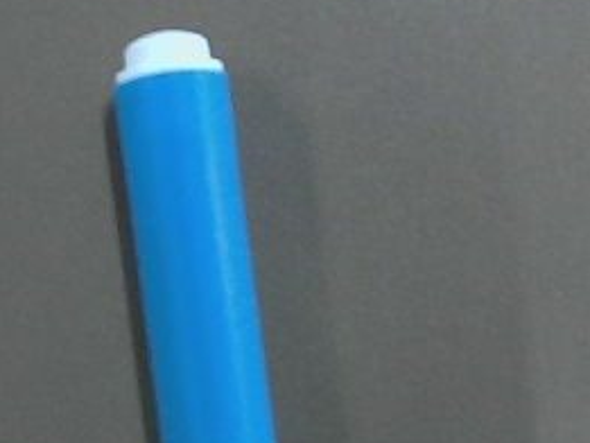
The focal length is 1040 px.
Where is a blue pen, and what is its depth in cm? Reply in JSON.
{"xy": [172, 91], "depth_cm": 13.8}
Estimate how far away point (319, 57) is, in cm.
15.2
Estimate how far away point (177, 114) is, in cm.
13.8
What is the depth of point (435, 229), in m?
0.151
